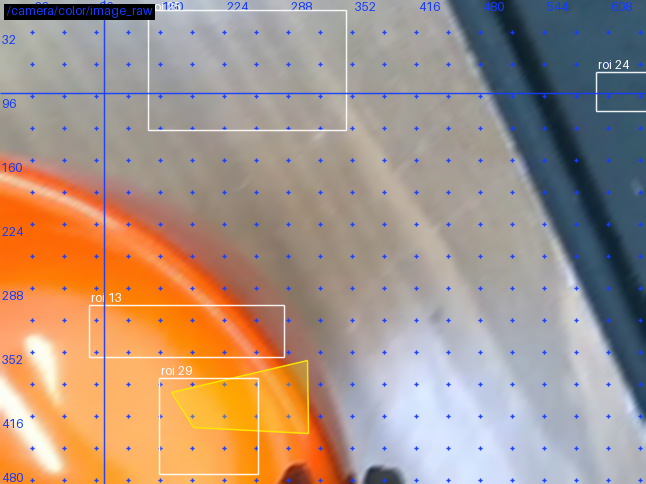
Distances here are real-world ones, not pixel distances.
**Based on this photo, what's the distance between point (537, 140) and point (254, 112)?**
6.6 centimetres

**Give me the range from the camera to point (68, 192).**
12.0 centimetres

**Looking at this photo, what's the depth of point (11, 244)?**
15.4 centimetres

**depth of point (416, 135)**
22.9 centimetres

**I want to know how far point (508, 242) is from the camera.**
23.0 centimetres

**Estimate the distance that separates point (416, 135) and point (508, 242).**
3.3 centimetres

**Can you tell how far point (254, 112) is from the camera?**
23.4 centimetres

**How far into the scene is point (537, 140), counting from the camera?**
22.5 centimetres

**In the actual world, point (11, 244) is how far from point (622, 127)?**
13.6 centimetres

